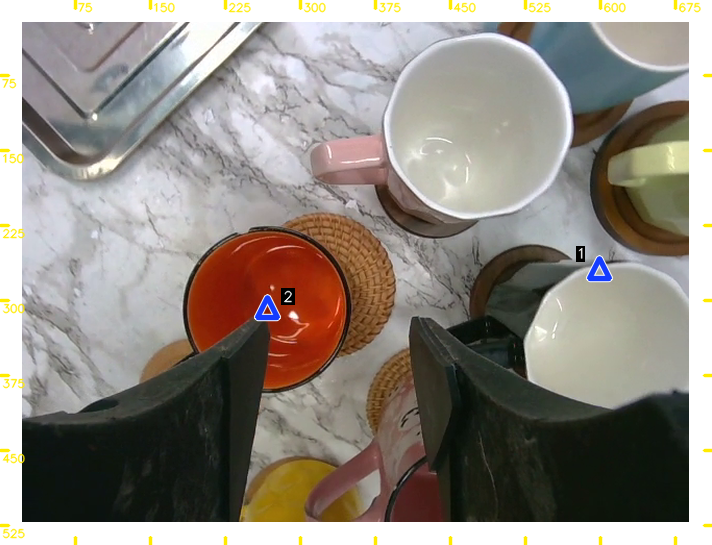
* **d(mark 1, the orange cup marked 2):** 7.8 inches.
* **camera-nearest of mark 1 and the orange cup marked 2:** Mark 1.
